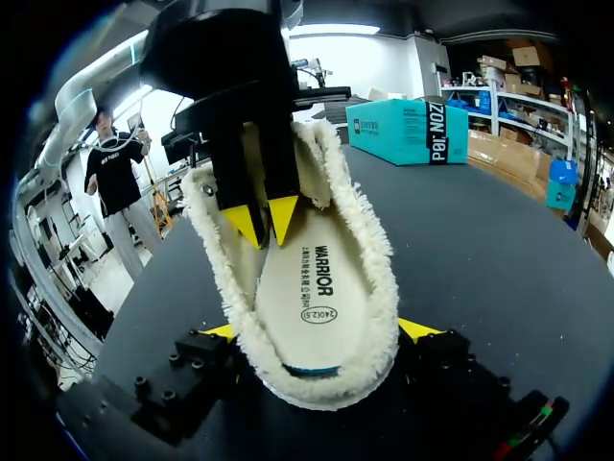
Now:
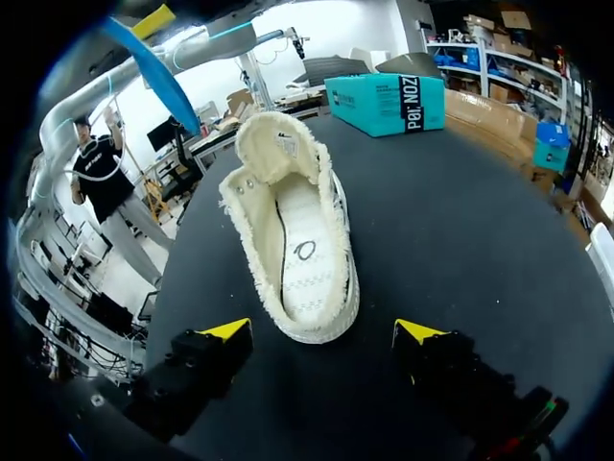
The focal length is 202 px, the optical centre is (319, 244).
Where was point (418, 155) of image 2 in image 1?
[447, 184]
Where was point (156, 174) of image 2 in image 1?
[166, 187]
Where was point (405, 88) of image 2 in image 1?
[432, 115]
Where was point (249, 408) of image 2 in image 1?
out of view
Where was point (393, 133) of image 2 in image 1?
[418, 162]
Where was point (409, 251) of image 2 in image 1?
[457, 285]
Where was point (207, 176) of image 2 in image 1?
hidden
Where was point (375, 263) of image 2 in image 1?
[417, 300]
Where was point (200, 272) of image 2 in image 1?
[177, 286]
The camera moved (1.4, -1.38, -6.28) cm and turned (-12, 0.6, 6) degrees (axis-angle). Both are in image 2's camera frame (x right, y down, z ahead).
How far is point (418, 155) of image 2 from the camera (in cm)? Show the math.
Same point in image 1: (447, 184)
Lens distortion: too large to triangulate
Estimated depth ≈ 31.8 cm
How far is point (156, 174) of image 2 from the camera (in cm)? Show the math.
Same point in image 1: (166, 187)
Lens distortion: too large to triangulate
Estimated depth ≈ 200.6 cm
